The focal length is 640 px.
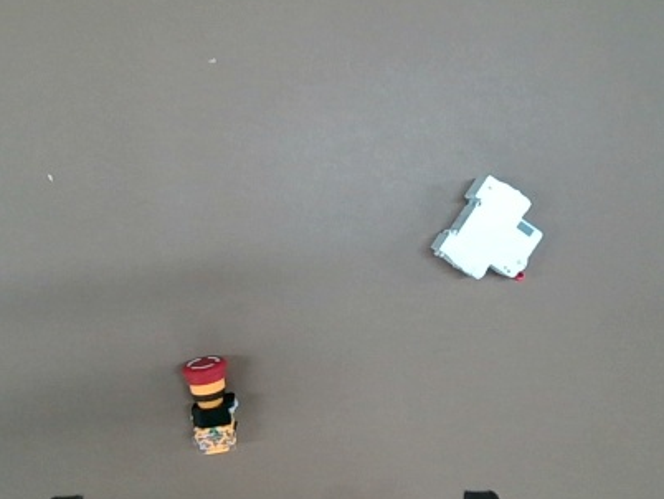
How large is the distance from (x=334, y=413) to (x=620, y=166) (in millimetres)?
331

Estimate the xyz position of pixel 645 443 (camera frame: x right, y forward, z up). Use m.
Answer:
(0.287, 0.583, -0.178)

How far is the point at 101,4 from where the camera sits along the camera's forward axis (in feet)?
1.718

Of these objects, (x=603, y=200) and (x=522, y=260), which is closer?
(x=522, y=260)

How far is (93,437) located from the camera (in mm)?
546

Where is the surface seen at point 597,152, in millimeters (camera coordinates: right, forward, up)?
(230, 561, 84)

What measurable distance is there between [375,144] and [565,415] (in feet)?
0.975

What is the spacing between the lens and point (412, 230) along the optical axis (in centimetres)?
55.5

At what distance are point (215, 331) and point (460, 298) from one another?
215mm

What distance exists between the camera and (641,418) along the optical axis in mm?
581

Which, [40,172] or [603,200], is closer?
[40,172]

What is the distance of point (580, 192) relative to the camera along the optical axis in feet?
1.846

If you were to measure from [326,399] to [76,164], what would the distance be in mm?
292

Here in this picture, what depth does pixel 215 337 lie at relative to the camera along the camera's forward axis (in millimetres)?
549

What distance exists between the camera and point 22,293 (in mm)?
534

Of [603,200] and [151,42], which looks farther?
[603,200]

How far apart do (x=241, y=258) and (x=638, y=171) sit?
354 millimetres

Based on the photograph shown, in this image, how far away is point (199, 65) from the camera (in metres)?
0.533

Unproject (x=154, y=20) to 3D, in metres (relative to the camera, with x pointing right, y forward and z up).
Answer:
(-0.146, 0.528, 0.188)

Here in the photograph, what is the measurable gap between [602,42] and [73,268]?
490mm

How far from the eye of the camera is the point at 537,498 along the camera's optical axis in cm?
57.9
